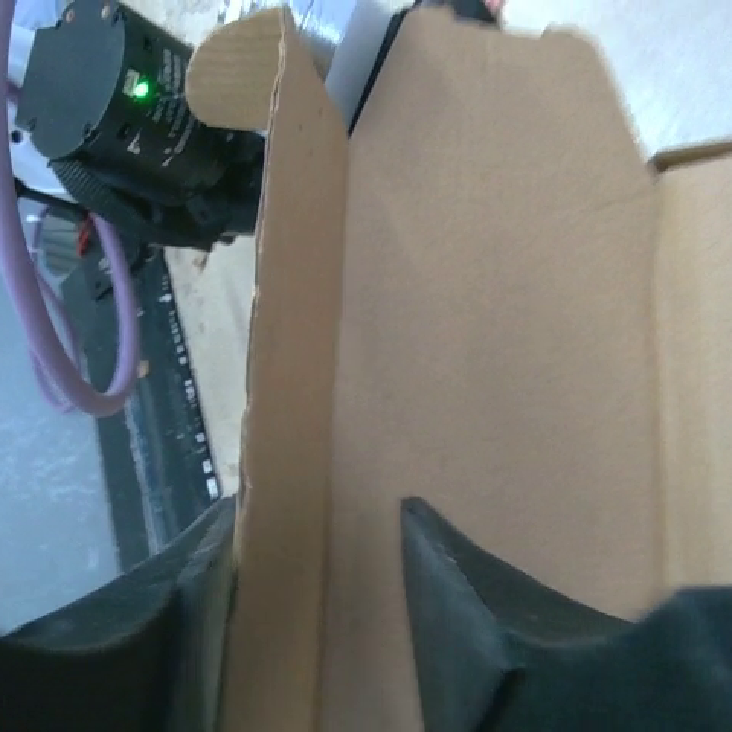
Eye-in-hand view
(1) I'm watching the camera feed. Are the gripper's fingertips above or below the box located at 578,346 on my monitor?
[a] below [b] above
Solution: [a]
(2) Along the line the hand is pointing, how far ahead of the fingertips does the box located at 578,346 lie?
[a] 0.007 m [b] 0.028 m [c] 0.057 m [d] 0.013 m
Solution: [c]
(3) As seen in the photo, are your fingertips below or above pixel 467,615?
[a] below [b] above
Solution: [b]
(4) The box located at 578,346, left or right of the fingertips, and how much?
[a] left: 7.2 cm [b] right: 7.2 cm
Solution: [b]
